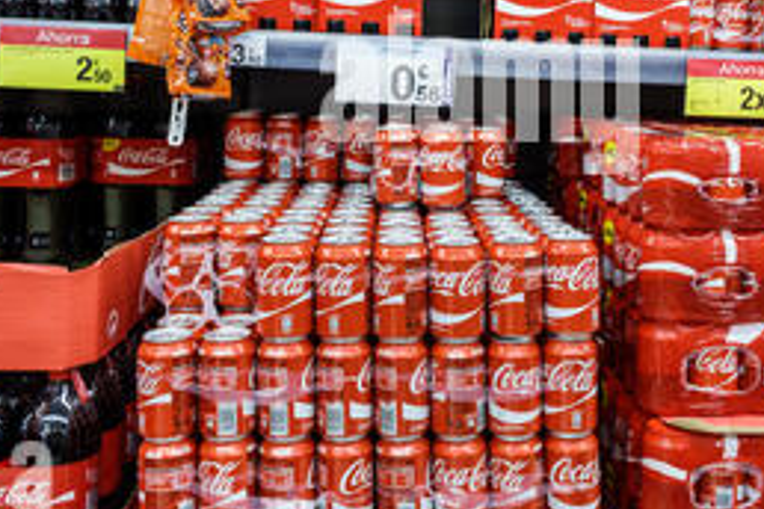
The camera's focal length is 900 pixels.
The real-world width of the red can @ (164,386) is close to 2.2 inches.
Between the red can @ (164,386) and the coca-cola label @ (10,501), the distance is 9.1 inches.
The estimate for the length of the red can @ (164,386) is 4.7 inches.
